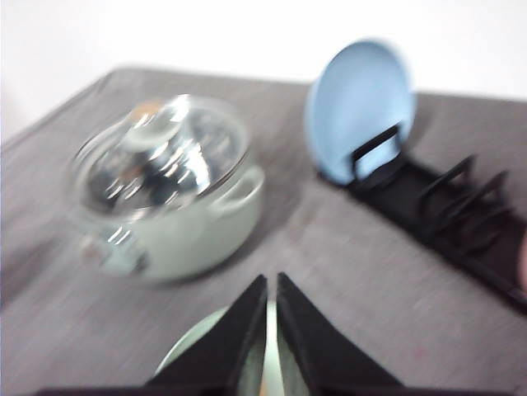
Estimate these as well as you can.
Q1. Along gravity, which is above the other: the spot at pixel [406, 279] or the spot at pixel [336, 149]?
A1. The spot at pixel [336, 149]

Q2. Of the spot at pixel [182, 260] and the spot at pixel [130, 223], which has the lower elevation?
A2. The spot at pixel [182, 260]

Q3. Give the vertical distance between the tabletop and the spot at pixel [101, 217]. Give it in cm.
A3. 12.8 centimetres

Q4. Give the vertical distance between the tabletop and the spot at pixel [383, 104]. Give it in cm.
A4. 9.0 centimetres

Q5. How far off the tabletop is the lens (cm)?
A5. 41.3 centimetres

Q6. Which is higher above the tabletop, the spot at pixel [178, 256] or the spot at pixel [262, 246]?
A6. The spot at pixel [178, 256]

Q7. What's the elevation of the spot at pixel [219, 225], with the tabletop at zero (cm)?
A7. 8.6 centimetres

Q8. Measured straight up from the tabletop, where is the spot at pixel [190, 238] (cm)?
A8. 8.9 centimetres

